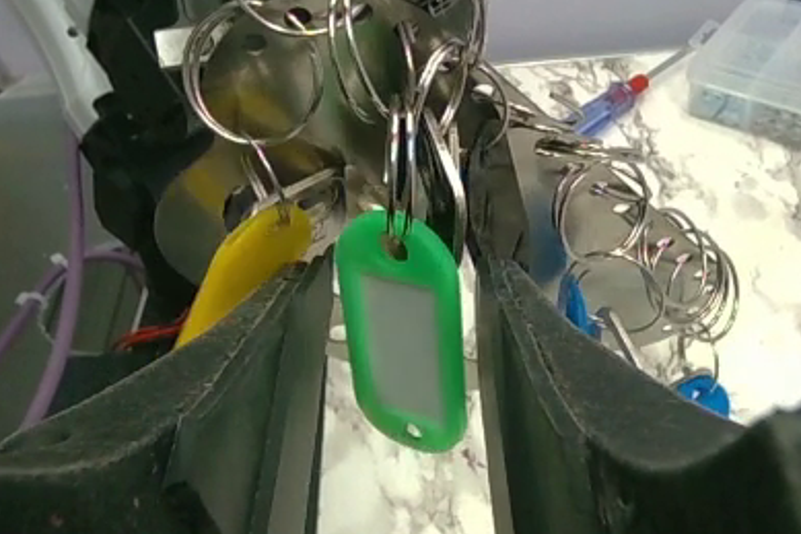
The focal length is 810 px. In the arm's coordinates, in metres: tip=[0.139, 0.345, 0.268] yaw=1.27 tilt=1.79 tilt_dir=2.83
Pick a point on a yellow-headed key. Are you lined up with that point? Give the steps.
Yellow-headed key: at (239, 273)
Spot straight below the gripper: (396, 280)
Error right in the image ~ -0.025 m
Error up in the image ~ -0.009 m
Image right, in the arm's axes = (cos(yaw), sin(yaw)) = (cos(1.27), sin(1.27)) = (0.296, 0.955)
Image up, in the arm's axes = (-sin(yaw), cos(yaw)) = (-0.955, 0.296)
Move = error right * image right + error up * image up = -0.025 * (0.296, 0.955) + (-0.009) * (-0.955, 0.296) = (0.001, -0.027) m
Goal = tip + move = (0.139, 0.345) + (0.001, -0.027) = (0.140, 0.318) m
Length of the move = sqrt(0.001**2 + (-0.027)**2) = 0.027 m
Lined up (within 0.02 m)? 0.027 >= 0.02, so no
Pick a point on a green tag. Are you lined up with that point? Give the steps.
Green tag: at (402, 330)
Spot straight below the gripper: (396, 280)
Error right in the image ~ 0.002 m
Error up in the image ~ -0.016 m
Image right, in the arm's axes = (cos(yaw), sin(yaw)) = (cos(1.27), sin(1.27)) = (0.296, 0.955)
Image up, in the arm's axes = (-sin(yaw), cos(yaw)) = (-0.955, 0.296)
Move = error right * image right + error up * image up = 0.002 * (0.296, 0.955) + (-0.016) * (-0.955, 0.296) = (0.016, -0.003) m
Goal = tip + move = (0.139, 0.345) + (0.016, -0.003) = (0.155, 0.342) m
Length of the move = sqrt(0.016**2 + (-0.003)**2) = 0.016 m
Lined up (within 0.02 m)? 0.016 < 0.02, so yes
